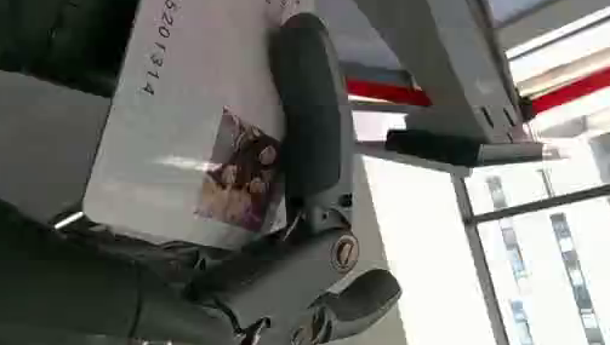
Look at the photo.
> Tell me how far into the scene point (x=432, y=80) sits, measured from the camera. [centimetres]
112.0 cm
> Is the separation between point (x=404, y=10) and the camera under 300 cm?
yes
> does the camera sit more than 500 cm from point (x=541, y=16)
no
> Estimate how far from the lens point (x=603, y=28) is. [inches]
116.9 in
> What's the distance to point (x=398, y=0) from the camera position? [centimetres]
118.0 cm
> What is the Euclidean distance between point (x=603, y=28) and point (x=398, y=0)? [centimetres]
238.9 cm
